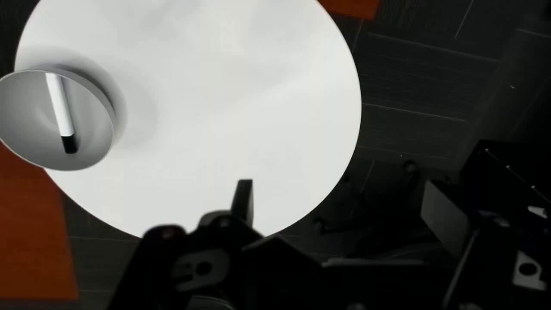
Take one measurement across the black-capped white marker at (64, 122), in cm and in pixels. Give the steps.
Physical size: about 14.0 cm
Opposite edges: (52, 72), (72, 153)
Apparent size = sqrt((72 - 52)^2 + (153 - 72)^2) = 83 px
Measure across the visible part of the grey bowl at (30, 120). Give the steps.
Physical size: about 16.4 cm
Opposite edges: (58, 68), (58, 170)
Apparent size = 170 - 68 = 102 px
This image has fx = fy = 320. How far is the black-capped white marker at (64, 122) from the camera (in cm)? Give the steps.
Depth = focal length * physical size / apparent size = 320 * 14.0 / 83 = 54.0 cm
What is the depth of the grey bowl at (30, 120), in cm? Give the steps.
Depth = focal length * physical size / apparent size = 320 * 16.4 / 102 = 51.5 cm
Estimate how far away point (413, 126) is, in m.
1.414
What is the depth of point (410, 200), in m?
1.641
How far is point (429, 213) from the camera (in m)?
0.153
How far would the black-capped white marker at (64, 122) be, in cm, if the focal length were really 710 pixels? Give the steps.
Depth = focal length * physical size / apparent size = 710 * 14.0 / 83 = 119.8 cm
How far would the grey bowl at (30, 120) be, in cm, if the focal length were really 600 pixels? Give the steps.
Depth = focal length * physical size / apparent size = 600 * 16.4 / 102 = 96.5 cm
